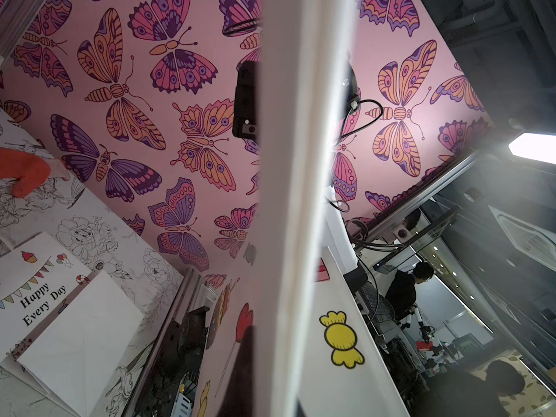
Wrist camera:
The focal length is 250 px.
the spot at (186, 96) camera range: 24.8 in
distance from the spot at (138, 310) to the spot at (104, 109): 19.1 in
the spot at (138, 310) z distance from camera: 22.2 in
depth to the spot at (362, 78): 25.4 in
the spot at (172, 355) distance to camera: 3.0 in
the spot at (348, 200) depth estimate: 29.6 in
